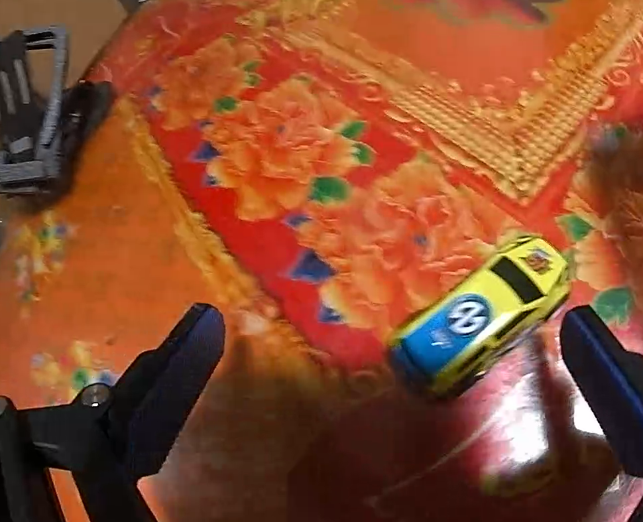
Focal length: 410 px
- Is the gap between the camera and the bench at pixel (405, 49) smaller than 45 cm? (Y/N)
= Y.
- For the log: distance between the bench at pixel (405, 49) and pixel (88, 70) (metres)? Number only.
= 0.331
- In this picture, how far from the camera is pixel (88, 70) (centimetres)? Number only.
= 34.6
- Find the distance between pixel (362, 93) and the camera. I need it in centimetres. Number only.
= 20.9
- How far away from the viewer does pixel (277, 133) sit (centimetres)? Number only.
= 21.3
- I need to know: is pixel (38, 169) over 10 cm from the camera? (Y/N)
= Y.
